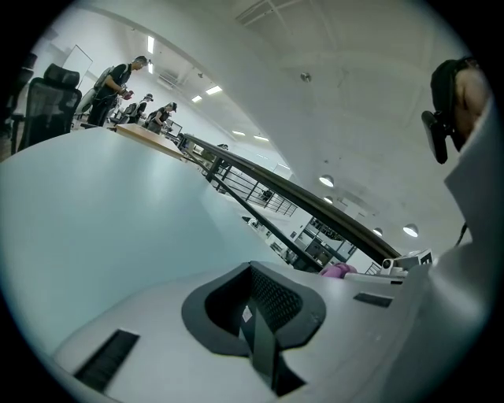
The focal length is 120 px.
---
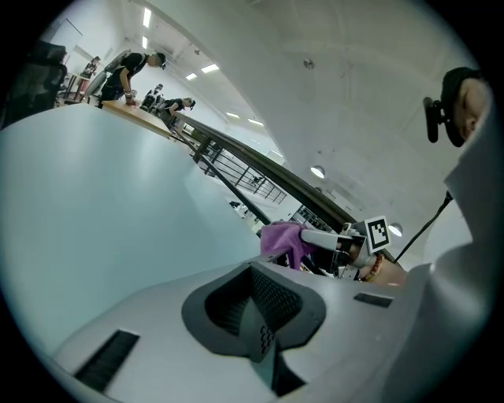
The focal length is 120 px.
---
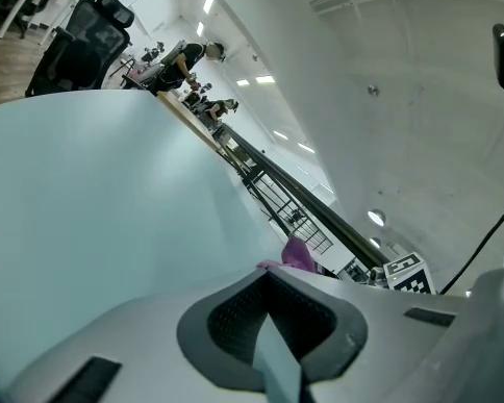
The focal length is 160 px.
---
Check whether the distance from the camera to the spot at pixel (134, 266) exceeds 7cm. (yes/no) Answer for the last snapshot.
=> Yes.
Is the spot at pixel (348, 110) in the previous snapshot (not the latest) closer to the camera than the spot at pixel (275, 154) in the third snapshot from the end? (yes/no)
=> Yes.
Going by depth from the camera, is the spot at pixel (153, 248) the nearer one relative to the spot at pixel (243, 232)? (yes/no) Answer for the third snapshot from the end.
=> Yes.
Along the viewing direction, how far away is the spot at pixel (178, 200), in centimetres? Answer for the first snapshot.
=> 32.8
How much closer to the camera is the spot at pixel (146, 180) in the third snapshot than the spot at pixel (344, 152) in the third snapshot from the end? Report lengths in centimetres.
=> 278.6
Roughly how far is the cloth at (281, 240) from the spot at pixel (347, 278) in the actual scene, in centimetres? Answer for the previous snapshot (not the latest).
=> 15.9
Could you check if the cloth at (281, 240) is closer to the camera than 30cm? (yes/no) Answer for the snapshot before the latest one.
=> Yes.
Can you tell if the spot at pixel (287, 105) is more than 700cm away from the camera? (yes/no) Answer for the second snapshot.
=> No.
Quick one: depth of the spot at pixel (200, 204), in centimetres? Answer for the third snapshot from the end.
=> 39.6
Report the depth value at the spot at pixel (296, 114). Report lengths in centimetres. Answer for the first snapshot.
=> 287.2
